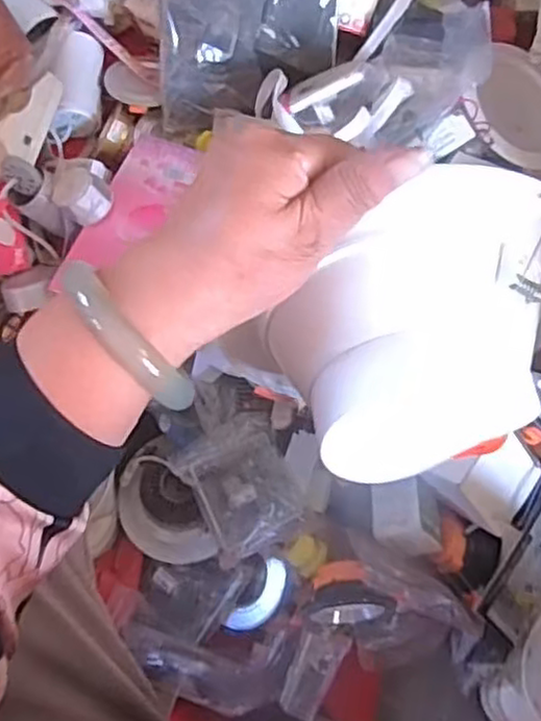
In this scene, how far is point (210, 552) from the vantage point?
76.8cm

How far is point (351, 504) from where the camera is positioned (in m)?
0.75

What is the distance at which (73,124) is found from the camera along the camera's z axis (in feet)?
2.69

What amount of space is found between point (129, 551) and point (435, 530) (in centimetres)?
31.5

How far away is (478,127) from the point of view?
0.73 m

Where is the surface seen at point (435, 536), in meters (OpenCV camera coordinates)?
(0.161, 0.167, 0.743)

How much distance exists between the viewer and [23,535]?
0.29 meters

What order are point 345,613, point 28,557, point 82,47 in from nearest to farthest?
point 28,557 < point 345,613 < point 82,47

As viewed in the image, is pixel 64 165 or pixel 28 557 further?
pixel 64 165

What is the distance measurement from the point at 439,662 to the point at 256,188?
26.23 inches

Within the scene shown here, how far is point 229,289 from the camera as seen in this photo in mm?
275

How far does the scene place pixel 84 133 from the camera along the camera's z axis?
0.84m

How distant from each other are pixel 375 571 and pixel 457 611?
8.9 centimetres

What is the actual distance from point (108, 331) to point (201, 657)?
1.798 ft

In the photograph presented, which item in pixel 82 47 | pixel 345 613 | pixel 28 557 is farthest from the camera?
pixel 82 47

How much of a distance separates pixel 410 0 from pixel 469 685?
0.72 meters

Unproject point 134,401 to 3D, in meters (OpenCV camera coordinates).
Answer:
(-0.054, 0.015, 0.294)

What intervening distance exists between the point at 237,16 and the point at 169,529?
54.6cm

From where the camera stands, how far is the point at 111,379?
0.28 metres

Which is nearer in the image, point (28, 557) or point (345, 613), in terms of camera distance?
point (28, 557)

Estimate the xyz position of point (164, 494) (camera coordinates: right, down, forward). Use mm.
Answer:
(-108, 129, 751)

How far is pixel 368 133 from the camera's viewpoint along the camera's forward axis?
717 millimetres
